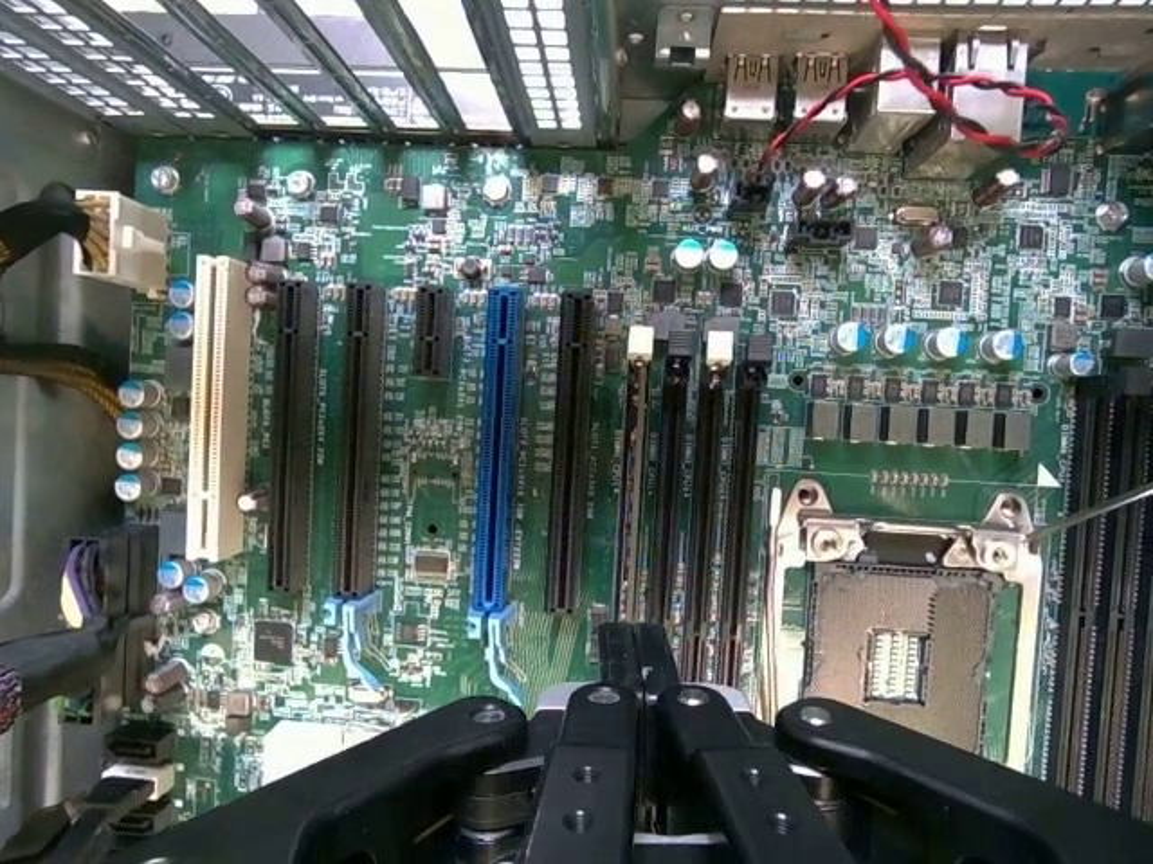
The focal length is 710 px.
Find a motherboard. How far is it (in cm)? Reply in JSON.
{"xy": [498, 404], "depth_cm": 19.8}
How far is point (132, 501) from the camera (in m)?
0.21
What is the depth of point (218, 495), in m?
0.20
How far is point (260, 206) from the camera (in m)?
0.21
